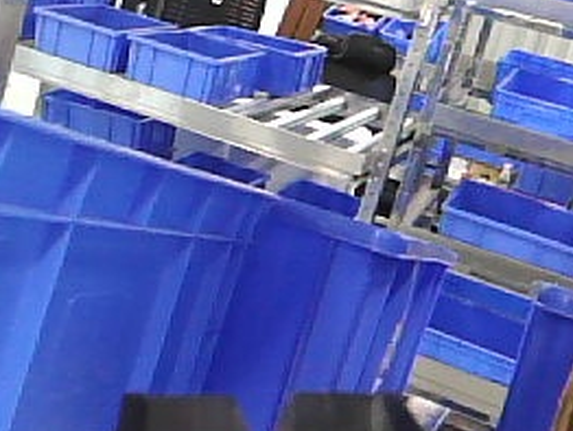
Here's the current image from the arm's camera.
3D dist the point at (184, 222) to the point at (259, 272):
15.4 cm
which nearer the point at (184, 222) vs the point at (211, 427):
the point at (211, 427)
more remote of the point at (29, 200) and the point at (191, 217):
the point at (191, 217)
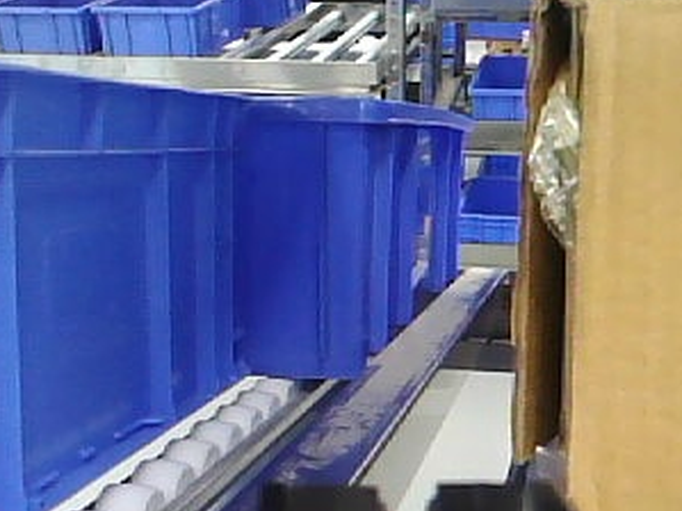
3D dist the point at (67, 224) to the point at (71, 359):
5.3 cm
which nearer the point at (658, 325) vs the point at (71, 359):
the point at (658, 325)
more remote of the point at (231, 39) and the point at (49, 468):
the point at (231, 39)
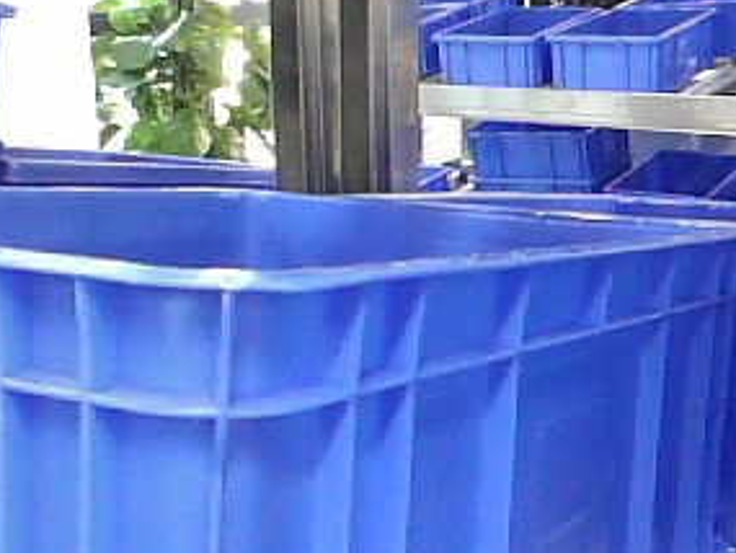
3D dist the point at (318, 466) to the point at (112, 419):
5.1 cm
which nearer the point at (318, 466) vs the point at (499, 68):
the point at (318, 466)
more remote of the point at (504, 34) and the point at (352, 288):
the point at (504, 34)
